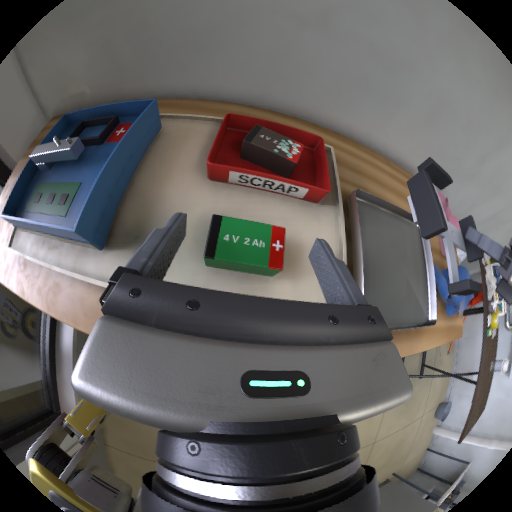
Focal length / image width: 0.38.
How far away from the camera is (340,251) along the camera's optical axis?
0.241m

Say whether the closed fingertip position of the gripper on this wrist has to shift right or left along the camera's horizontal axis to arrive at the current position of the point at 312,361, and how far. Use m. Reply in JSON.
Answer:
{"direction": "right", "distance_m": 0.020}

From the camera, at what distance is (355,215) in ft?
0.808

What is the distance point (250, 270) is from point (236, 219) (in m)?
0.053

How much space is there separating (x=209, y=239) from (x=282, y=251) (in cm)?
7.1

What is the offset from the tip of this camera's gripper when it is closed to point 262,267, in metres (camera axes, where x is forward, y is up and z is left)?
(0.027, -0.027, -0.009)

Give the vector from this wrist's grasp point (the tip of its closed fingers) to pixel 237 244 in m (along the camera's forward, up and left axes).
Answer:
(0.027, -0.005, 0.014)

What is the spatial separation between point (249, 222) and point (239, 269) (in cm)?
4.9

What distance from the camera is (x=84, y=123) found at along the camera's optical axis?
17.6 cm

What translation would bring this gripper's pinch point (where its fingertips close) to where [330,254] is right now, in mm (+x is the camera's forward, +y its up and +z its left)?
(-17, -15, -58)

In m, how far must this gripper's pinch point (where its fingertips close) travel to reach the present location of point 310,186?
0.120

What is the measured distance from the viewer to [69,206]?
150mm

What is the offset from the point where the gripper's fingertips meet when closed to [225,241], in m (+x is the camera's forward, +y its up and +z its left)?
(0.026, -0.003, 0.025)

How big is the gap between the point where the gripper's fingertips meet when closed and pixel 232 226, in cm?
3.9

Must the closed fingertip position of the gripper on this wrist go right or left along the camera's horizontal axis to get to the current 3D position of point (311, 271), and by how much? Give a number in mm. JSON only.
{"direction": "right", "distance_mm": 71}

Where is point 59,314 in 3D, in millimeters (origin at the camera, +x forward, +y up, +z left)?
(150, -77, 259)

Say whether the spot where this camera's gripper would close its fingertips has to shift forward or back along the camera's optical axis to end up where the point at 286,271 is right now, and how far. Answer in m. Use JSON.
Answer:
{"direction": "forward", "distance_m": 0.068}

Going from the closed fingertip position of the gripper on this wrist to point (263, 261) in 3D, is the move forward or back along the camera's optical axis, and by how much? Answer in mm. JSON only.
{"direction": "forward", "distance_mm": 28}

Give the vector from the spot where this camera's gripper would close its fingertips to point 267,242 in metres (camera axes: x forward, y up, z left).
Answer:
(0.034, -0.003, -0.015)

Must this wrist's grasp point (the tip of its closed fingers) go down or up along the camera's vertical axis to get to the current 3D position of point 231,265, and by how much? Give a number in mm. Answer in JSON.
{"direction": "down", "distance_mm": 25}
